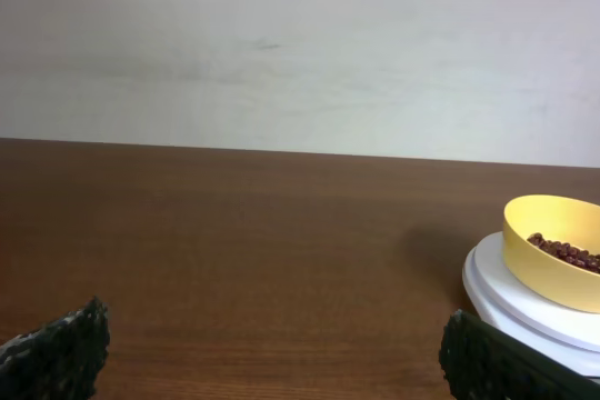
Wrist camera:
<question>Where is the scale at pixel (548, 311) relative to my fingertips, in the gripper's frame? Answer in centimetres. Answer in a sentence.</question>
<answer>The gripper should go 21.1 cm right, 13.1 cm down and 14.5 cm forward.</answer>
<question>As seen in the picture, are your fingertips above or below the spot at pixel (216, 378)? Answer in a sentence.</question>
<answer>The fingertips appear above the spot at pixel (216, 378) in the picture.</answer>
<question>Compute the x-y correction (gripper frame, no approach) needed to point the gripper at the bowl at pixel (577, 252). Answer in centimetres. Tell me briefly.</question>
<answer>Shift 27.3 cm right and 11.6 cm down.</answer>
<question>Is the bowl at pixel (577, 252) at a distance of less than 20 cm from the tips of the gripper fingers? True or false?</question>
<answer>false</answer>
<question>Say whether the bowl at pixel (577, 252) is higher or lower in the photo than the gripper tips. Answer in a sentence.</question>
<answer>The bowl at pixel (577, 252) is higher in the photo.</answer>
